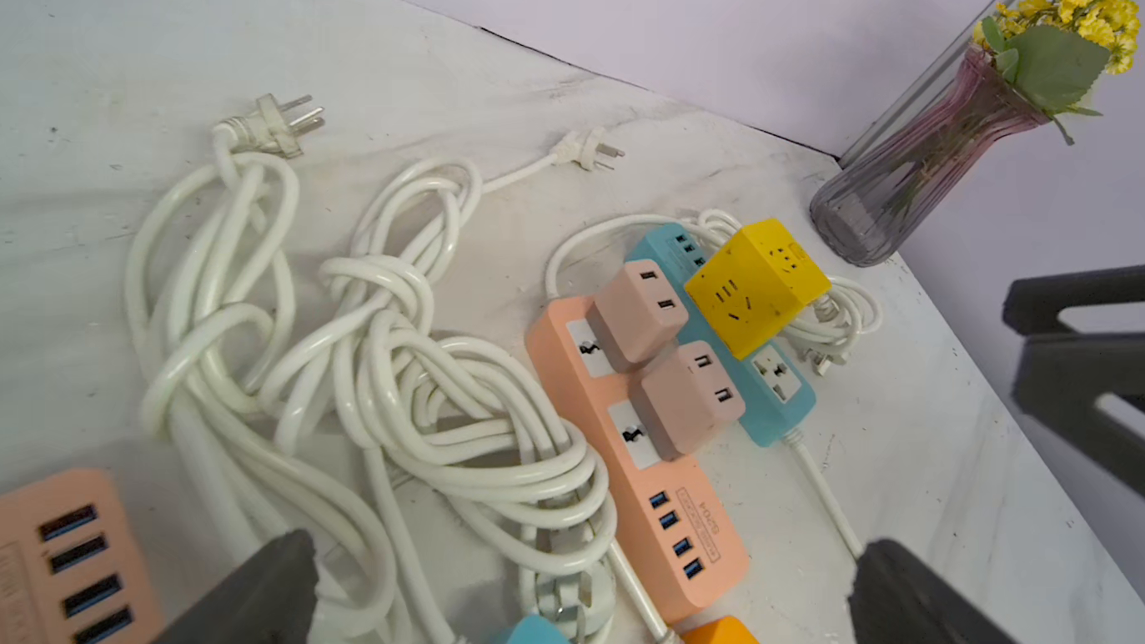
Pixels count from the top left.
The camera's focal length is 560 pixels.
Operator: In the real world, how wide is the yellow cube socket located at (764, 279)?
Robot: 78 mm
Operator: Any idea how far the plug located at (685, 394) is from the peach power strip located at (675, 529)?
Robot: 61 mm
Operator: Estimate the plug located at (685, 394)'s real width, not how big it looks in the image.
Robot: 49 mm
